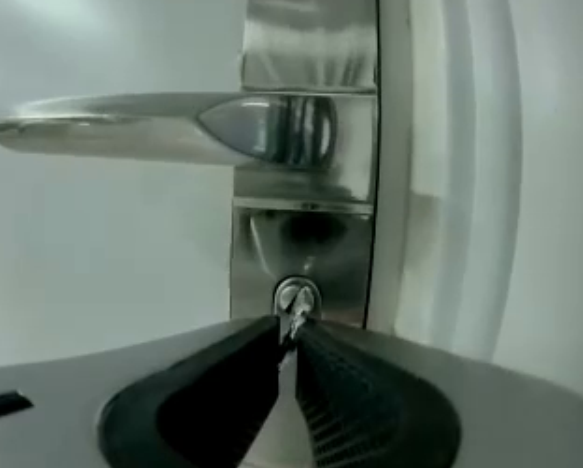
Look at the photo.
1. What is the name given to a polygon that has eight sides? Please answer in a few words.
An octagon
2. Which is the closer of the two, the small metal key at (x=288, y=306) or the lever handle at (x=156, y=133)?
the lever handle
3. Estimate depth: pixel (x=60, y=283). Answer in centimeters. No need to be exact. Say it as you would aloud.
sixteen centimetres
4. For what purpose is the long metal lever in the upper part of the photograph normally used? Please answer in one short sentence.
It is used to unlatch and open a door.
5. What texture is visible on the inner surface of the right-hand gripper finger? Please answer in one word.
Ridged
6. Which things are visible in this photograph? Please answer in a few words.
Door, lever handle, metal plate, keyhole, key, gripper fingers
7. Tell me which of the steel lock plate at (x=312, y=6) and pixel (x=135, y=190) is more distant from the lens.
pixel (x=135, y=190)
